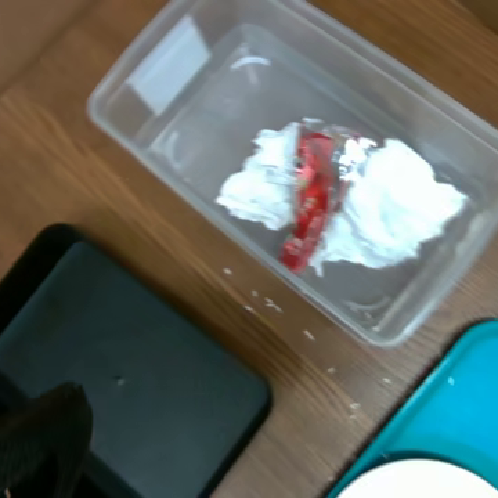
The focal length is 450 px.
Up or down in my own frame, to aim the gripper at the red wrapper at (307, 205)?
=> down
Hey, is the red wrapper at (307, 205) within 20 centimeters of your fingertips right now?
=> nope
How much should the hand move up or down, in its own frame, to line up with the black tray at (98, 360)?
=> down by 21.2 centimeters
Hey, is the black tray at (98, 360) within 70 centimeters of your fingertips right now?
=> yep
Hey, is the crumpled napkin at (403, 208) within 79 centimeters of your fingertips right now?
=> yep
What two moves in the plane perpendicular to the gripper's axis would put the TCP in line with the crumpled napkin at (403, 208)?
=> right by 8.8 centimeters; down by 7.6 centimeters
